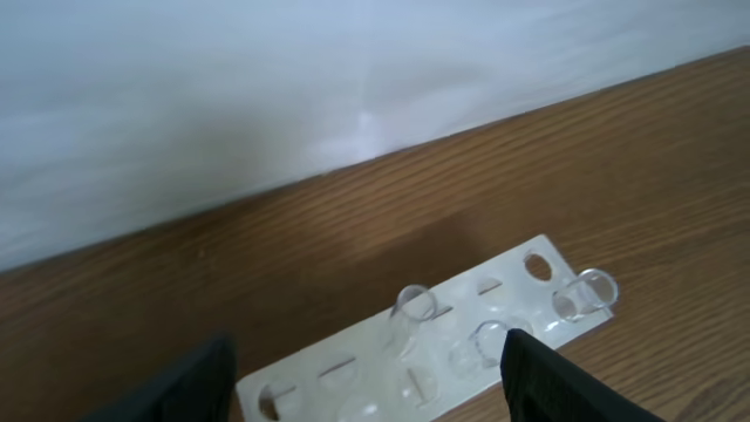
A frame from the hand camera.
Would pulling the test tube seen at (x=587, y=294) to the left bring it closer to the centre of the photo?
=> yes
Scanning the camera image from right to left, does the test tube show up earlier than the gripper?
=> yes
